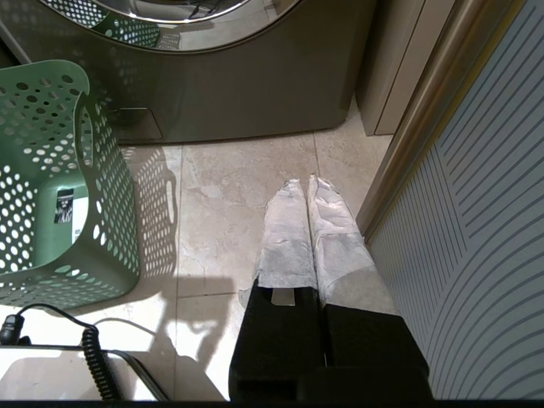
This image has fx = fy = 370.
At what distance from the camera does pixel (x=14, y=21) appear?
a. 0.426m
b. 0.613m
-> b. 0.613m
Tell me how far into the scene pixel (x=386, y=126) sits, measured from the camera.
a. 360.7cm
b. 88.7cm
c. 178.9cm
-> b. 88.7cm
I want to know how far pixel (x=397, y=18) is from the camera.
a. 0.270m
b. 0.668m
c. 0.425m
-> b. 0.668m
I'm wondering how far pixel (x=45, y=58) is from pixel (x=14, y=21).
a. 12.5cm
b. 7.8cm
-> b. 7.8cm
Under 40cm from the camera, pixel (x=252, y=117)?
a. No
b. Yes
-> a. No
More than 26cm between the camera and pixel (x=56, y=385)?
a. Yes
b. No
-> a. Yes
